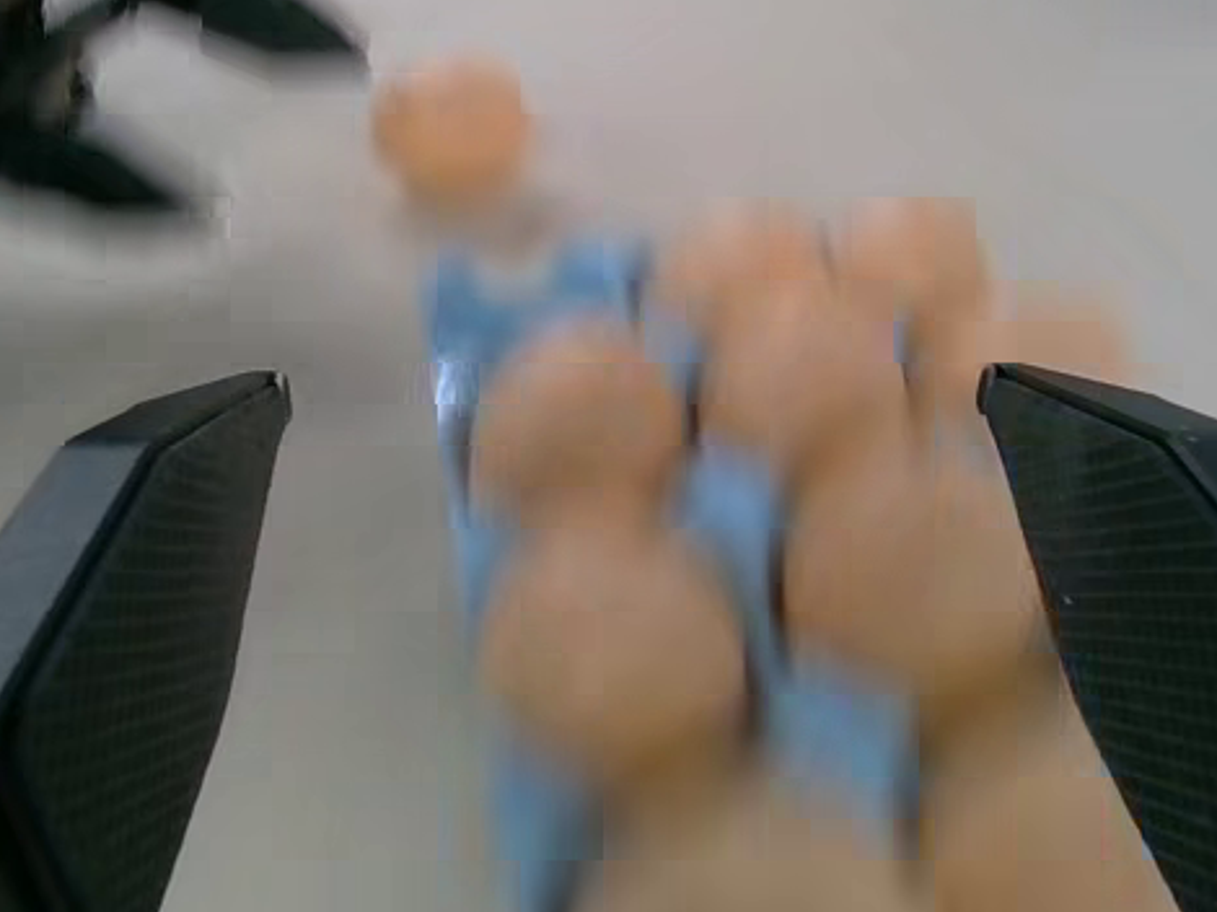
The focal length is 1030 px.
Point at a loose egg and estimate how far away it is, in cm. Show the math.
Pixel: (454, 128)
Opposite edges: (383, 158), (531, 121)
Size in pixels = sqrt((531 - 383)^2 + (158 - 121)^2) = 153 px
Actual size ≈ 5.0 cm
Distance = focal length * actual size / size in pixels = 1030 * 5.0 / 153 = 33.7 cm
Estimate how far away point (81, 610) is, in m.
0.061
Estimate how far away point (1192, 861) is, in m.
0.070
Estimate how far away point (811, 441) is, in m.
0.186
